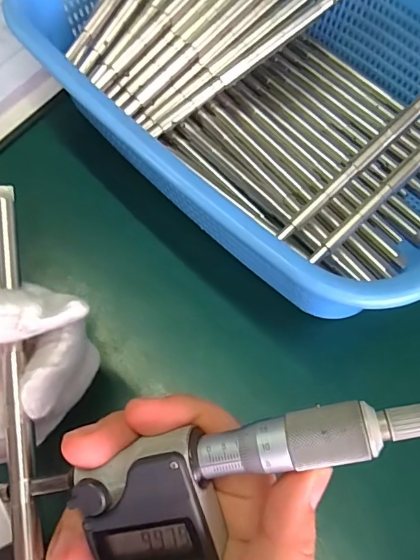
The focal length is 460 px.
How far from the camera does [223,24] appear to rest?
0.288 meters

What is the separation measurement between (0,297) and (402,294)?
6.18 inches

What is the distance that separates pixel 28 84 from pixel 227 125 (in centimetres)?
14.5

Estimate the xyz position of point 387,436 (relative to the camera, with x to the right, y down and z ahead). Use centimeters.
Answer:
(5.5, 4.9, 13.7)

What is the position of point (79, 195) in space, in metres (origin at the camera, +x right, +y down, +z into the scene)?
(-0.081, -0.052, 0.297)

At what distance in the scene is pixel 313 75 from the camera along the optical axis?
1.089 ft

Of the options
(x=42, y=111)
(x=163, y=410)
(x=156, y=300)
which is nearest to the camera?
(x=163, y=410)

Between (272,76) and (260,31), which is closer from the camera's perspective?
(260,31)

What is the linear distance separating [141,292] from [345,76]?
21.0 cm

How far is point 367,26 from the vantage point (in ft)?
1.032

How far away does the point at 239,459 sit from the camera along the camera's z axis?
145 mm

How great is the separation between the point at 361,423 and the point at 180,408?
0.197 ft

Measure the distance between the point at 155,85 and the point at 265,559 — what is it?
0.845 feet

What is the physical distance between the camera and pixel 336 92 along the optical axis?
0.326 m

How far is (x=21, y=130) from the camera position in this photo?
0.318m

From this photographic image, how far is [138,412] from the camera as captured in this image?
0.153 meters

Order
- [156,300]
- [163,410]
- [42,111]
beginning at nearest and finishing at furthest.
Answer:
[163,410] → [156,300] → [42,111]

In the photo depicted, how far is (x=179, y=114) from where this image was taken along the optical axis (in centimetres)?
28.6

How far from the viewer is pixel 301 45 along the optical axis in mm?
338

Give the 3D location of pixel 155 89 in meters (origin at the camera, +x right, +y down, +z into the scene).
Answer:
(-0.032, -0.114, 0.287)

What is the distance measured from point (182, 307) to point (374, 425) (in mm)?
158

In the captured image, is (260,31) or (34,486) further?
(260,31)
